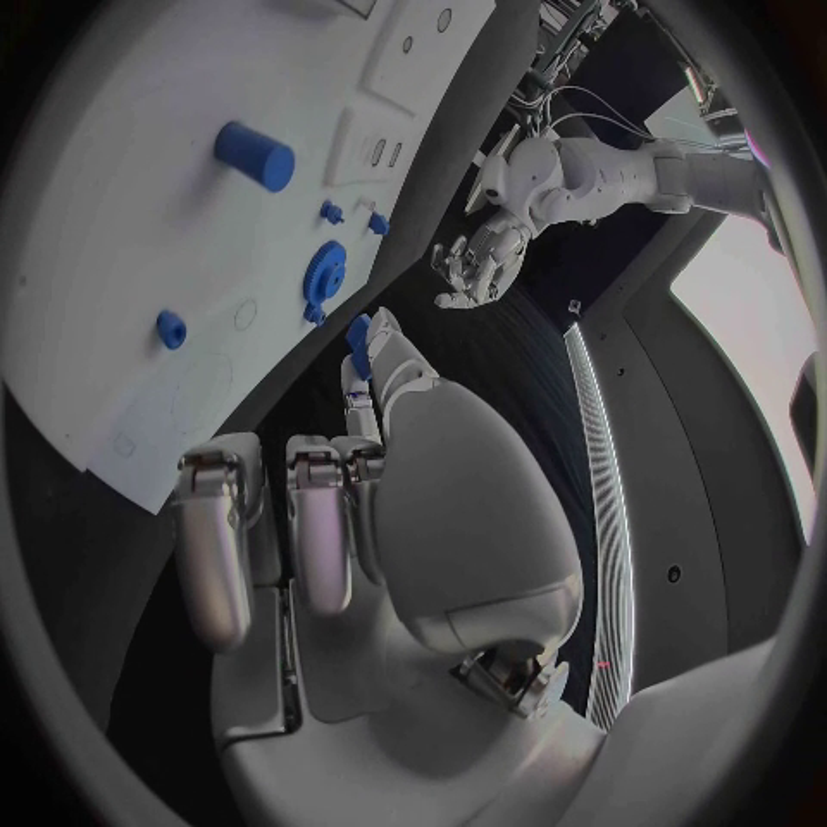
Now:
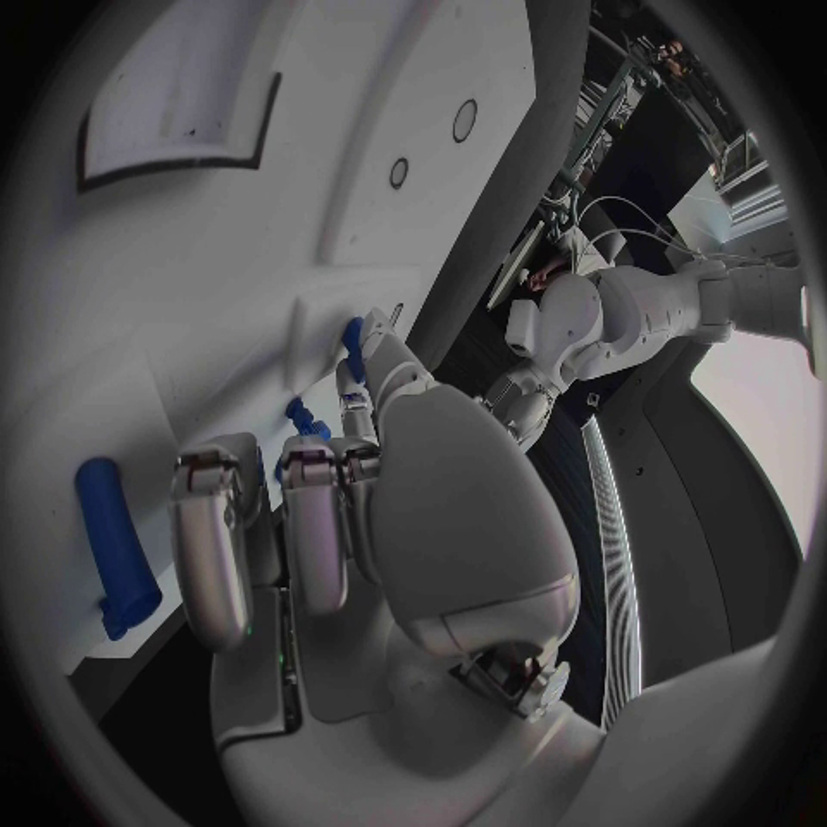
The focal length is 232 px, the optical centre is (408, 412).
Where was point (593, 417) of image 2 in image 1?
[575, 324]
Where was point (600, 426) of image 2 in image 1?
[582, 333]
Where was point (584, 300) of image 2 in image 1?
[545, 152]
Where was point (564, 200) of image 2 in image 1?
[538, 103]
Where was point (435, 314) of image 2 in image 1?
[421, 180]
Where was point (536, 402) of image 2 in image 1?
[510, 235]
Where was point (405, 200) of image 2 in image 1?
[409, 62]
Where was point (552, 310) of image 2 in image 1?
[518, 163]
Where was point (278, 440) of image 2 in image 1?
[310, 238]
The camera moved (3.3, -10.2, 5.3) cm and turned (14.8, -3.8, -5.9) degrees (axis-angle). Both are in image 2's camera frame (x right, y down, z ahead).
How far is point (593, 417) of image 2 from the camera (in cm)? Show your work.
Same point in image 1: (575, 324)
Lens distortion: too large to triangulate
Depth: about 257.0 cm
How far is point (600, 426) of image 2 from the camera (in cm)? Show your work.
Same point in image 1: (582, 333)
Lens distortion: too large to triangulate
Depth: about 234.1 cm
